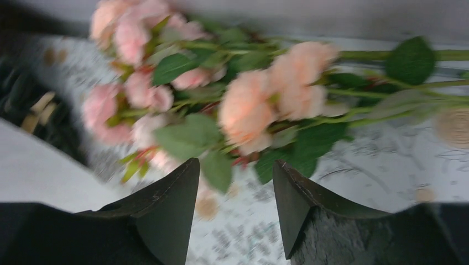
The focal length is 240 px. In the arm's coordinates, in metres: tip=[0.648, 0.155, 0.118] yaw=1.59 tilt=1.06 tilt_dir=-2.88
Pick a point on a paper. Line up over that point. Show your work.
Paper: at (44, 179)
Going straight down, the gripper lands at: (279, 165)
Offset right in the picture ≈ -0.331 m
Offset up in the picture ≈ -0.017 m
Picture right, in the arm's axes = (cos(yaw), sin(yaw)) = (cos(1.59), sin(1.59)) = (-0.019, 1.000)
Picture up, in the arm's axes = (-sin(yaw), cos(yaw)) = (-1.000, -0.019)
Move = offset right × picture right + offset up × picture up = -0.331 × (-0.019, 1.000) + (-0.017) × (-1.000, -0.019) = (0.023, -0.331) m
Target = tip + move = (0.648, 0.155) + (0.023, -0.331) = (0.671, -0.176) m
Distance to move = √(0.023² + (-0.331)²) = 0.332 m
Lined up already (within 0.02 m)? 0.332 ≥ 0.02, so no
